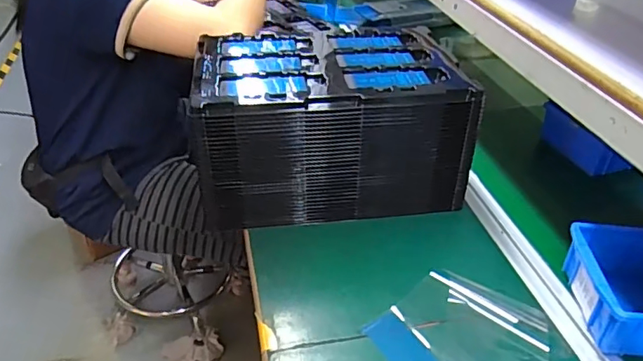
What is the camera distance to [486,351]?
0.508 m

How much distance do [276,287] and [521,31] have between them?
0.403 m

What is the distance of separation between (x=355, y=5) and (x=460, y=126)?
30.19 inches

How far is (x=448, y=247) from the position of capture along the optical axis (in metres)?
0.615

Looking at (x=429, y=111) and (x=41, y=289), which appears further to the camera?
(x=41, y=289)

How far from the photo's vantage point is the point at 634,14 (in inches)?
25.70

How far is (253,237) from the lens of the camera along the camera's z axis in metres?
0.634

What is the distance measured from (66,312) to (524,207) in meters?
1.256

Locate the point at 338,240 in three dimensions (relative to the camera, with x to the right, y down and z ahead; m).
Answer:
(0.021, 0.073, 0.627)

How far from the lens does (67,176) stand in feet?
3.442

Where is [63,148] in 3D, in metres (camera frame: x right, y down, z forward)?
(-0.503, -0.062, 1.013)

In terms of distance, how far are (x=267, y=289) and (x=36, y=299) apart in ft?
3.878

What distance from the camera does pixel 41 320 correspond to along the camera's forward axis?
141.4cm

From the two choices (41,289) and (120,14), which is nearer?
(120,14)

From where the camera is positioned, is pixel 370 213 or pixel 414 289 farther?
pixel 370 213

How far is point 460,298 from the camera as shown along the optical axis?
56.4 cm

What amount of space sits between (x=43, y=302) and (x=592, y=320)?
142.1 centimetres

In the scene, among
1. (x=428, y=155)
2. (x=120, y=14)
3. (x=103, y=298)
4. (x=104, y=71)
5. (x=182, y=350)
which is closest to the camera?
(x=428, y=155)

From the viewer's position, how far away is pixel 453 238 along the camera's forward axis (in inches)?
24.81

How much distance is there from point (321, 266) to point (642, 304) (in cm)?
35.1

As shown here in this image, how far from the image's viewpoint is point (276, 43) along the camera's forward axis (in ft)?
2.345

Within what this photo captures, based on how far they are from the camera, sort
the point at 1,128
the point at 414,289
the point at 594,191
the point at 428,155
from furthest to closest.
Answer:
the point at 1,128, the point at 594,191, the point at 428,155, the point at 414,289

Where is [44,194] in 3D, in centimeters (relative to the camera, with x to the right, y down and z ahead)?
(-57.9, 2.9, 108.6)
